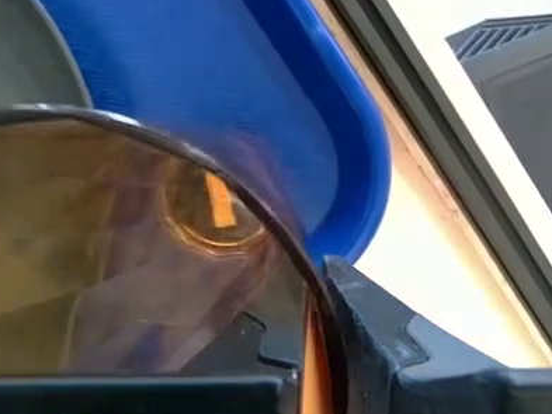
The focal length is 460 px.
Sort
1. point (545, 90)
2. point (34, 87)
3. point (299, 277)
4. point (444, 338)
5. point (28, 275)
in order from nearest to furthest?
point (444, 338) < point (299, 277) < point (28, 275) < point (34, 87) < point (545, 90)

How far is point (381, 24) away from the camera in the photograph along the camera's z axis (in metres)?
0.251

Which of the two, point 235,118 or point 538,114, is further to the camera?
point 538,114

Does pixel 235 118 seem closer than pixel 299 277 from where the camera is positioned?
No

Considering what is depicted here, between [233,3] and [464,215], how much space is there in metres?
0.181

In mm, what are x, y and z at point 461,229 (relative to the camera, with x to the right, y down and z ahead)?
(113, 14, 277)

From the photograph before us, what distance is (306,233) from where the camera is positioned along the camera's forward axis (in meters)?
0.256

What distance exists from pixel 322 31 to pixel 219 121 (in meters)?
0.070

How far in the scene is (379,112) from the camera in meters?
0.242

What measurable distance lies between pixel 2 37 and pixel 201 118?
10.2 cm

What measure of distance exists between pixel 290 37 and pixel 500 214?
16.5 centimetres

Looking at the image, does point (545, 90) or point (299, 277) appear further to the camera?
point (545, 90)

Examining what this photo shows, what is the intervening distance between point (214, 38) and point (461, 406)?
0.742ft

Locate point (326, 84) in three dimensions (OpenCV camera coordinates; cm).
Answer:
(2.7, -6.5, 24.2)

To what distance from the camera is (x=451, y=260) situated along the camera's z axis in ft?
0.909

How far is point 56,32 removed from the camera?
8.67 inches

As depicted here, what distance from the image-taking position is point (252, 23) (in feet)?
0.791

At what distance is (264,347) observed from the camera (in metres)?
0.064

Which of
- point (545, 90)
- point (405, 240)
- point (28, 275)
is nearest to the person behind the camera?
point (28, 275)

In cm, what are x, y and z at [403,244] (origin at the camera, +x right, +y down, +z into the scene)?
(7.6, 2.2, 27.2)

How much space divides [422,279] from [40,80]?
0.236 metres

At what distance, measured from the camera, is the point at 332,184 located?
256 mm

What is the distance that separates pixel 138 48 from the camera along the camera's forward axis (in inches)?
9.11
